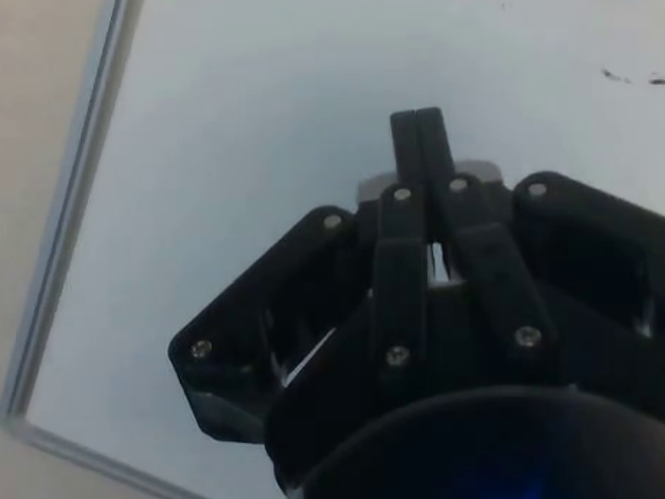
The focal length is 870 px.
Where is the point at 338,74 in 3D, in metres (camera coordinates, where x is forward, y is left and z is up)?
(0.380, -0.003, 0.076)

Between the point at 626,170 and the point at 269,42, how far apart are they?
0.536 ft

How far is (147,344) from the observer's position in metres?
0.489

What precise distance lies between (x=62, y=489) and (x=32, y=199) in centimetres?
23.0

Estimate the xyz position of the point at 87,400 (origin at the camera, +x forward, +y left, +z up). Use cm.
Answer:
(52.2, 14.7, -9.1)

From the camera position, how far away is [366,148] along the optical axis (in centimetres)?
39.8

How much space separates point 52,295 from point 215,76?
168mm

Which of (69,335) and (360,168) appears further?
(69,335)

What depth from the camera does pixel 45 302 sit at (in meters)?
0.478

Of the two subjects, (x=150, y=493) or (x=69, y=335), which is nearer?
(x=69, y=335)

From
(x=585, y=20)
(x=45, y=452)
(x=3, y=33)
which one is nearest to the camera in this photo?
(x=585, y=20)

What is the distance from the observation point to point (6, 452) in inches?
22.44

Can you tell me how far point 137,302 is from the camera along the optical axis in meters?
0.473

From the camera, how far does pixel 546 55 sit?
361 millimetres

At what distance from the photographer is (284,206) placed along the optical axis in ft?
1.388

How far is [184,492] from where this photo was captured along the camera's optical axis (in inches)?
21.71

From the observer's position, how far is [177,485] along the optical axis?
1.803 ft

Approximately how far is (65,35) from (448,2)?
16.9 cm

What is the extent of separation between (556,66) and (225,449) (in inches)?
11.76

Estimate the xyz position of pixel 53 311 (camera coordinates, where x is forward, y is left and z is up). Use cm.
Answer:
(48.7, 15.5, -3.5)

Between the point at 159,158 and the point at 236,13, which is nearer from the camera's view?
the point at 236,13

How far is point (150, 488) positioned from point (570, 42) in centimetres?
37.0

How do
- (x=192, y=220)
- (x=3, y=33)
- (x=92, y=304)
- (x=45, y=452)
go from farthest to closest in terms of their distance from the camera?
(x=45, y=452) > (x=92, y=304) > (x=192, y=220) > (x=3, y=33)
